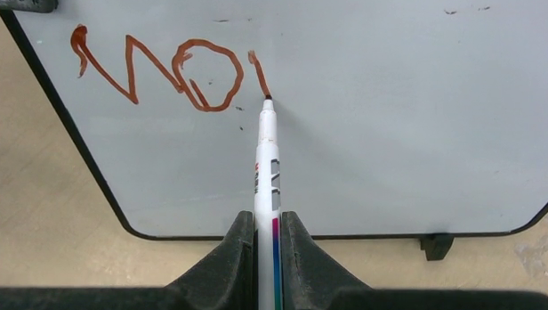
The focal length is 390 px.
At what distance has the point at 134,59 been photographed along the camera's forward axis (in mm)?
173

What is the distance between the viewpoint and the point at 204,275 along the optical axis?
0.083 m

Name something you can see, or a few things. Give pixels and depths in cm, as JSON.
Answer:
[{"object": "white marker", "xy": [268, 165], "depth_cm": 15.6}]

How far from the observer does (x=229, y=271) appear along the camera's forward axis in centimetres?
8.6

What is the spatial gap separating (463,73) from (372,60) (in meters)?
0.046

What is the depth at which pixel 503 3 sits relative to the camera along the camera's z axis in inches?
6.35

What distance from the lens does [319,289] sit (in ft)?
0.247

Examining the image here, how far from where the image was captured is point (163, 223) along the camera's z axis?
0.269 meters

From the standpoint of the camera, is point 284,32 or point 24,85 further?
point 24,85

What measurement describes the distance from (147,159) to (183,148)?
24mm

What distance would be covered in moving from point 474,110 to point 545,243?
0.194 m

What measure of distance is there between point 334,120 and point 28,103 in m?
0.259

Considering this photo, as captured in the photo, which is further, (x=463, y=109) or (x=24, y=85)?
(x=24, y=85)

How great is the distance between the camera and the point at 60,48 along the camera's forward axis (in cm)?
16.8

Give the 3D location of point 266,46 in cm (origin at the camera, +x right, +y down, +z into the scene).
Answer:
(-0.3, -4.7, 17.2)

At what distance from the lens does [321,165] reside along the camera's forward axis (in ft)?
0.755

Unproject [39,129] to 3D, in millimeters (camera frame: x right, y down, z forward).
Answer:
(-191, -21, 314)
